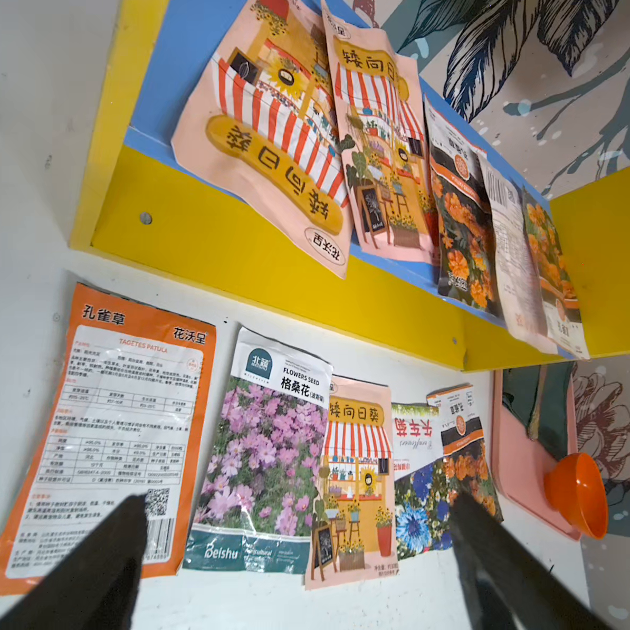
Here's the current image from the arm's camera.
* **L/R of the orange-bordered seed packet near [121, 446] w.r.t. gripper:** Left
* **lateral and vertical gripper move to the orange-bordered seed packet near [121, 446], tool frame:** Left by 12.2 cm, down by 10.2 cm
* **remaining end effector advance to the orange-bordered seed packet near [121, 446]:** 11.4 cm
